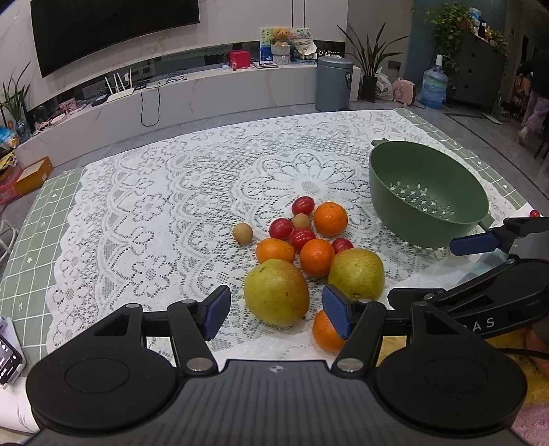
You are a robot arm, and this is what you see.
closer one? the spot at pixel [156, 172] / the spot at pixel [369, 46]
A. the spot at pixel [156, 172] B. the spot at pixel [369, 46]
A.
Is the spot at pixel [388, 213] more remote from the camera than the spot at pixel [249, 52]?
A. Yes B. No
B.
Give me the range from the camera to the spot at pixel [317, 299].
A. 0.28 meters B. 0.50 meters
A.
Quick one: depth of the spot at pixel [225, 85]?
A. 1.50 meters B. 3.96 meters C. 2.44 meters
A.
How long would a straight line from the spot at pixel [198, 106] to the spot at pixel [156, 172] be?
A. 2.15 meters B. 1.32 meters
B.
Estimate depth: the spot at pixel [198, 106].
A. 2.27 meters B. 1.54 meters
B.
